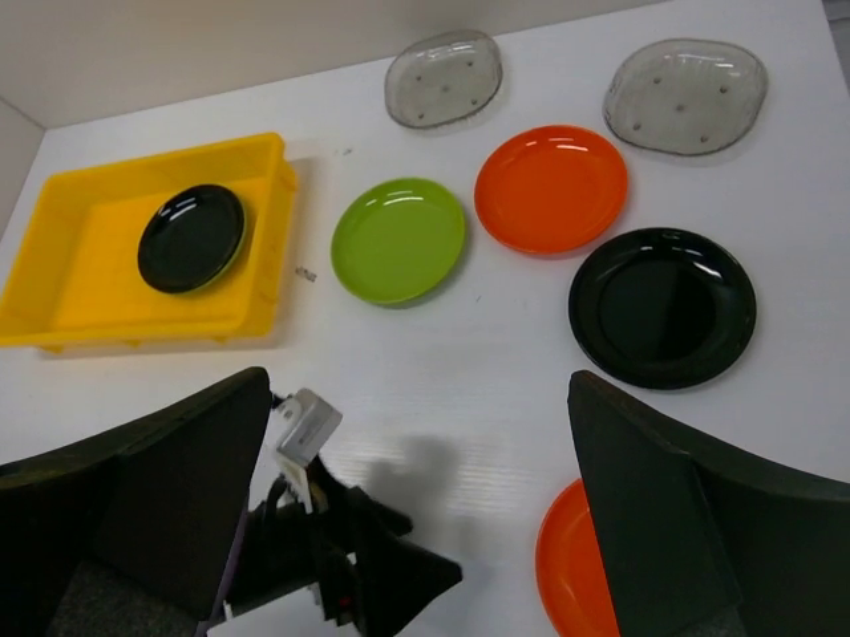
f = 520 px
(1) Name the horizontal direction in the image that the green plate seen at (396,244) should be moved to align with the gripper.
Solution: Right
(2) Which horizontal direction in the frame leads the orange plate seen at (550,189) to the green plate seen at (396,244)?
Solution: Left
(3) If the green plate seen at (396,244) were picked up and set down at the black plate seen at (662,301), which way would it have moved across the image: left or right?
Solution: Right
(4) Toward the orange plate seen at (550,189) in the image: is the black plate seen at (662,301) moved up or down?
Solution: Up
